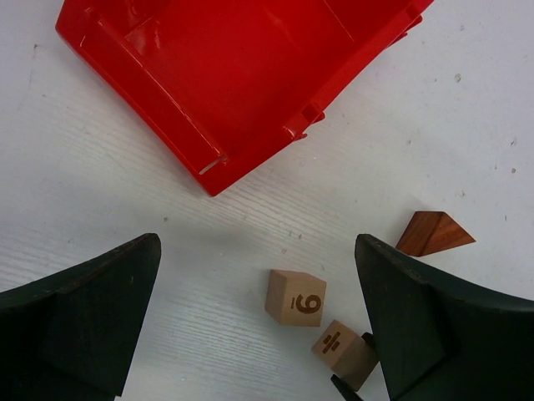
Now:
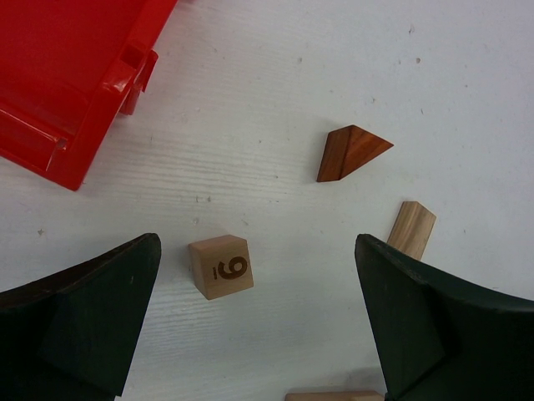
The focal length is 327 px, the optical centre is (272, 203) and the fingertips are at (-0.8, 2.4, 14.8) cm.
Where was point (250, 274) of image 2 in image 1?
[320, 314]
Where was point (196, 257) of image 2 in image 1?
[279, 283]
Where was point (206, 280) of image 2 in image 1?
[283, 306]
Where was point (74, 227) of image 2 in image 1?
[190, 223]
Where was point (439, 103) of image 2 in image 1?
[525, 215]
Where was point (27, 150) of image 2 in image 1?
[194, 155]
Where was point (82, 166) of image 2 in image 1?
[229, 180]
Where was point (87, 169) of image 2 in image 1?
[231, 183]
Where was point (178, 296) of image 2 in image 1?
[248, 312]
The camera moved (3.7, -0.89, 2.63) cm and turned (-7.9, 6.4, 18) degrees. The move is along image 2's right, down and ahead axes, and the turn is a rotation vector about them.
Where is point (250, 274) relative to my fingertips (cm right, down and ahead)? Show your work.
Match in image 1: (320, 314)
Lens distortion: small
Without the rotation = (320, 314) rotated by (7.9, -6.4, -18) degrees = (306, 252)
Parallax in x = 306 - 250 = 56 px
Pixels from centre = 306 - 272 = 34 px
Depth = (focal length * move right - pixels from centre * move ahead) / parallax = (327 * 3.7 - 34 * 2.63) / 56 = (1209.9 - 89.42) / 56 = 1120.48 / 56 = 20.0 cm
Right of the camera = (x - centre x) * depth / focal length = (250 - 272) * 20.0 / 327 = -1.3 cm
Down from the camera = (y - centre y) * depth / focal length = (274 - 203) * 20.0 / 327 = 4.3 cm
Offset = (right, down, depth) - fingertips = (-1.3, 4.3, 20.0) - (-0.8, 2.4, 14.8) = (-0.5, 1.9, 5.2) cm
If I closed now, would that point be between the fingertips? no
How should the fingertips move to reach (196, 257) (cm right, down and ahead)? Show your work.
Match in image 1: (279, 283)
Lens distortion: small
Without the rotation = (279, 283) rotated by (7.9, -6.4, -18) degrees = (260, 237)
Parallax in x = 260 - 196 = 64 px
Pixels from centre = 260 - 272 = -12 px
Depth = (focal length * move right - pixels from centre * move ahead) / parallax = (327 * 3.7 - (-12) * 2.63) / 64 = (1209.9 - (-31.56)) / 64 = 1241.46 / 64 = 19.4 cm
Right of the camera = (x - centre x) * depth / focal length = (196 - 272) * 19.4 / 327 = -4.5 cm
Down from the camera = (y - centre y) * depth / focal length = (257 - 203) * 19.4 / 327 = 3.2 cm
Offset = (right, down, depth) - fingertips = (-4.5, 3.2, 19.4) - (-0.8, 2.4, 14.8) = (-3.7, 0.8, 4.6) cm
If I closed now, would that point be between the fingertips? no
